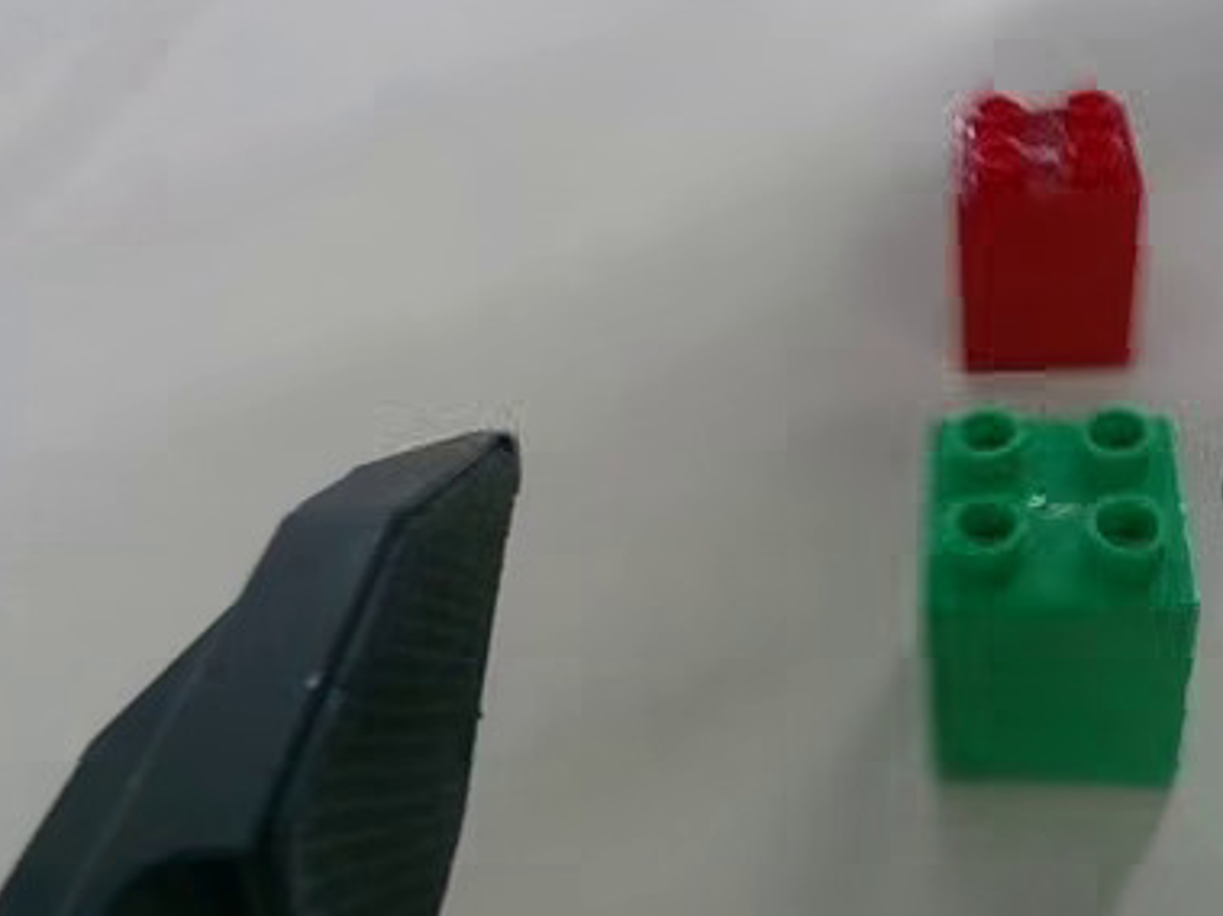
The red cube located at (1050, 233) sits 22.6 centimetres from the camera.
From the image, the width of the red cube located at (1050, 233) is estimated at 3.3 centimetres.
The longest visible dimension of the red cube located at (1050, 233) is 5.0 centimetres.
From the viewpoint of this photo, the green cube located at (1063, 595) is 15.2 centimetres away.
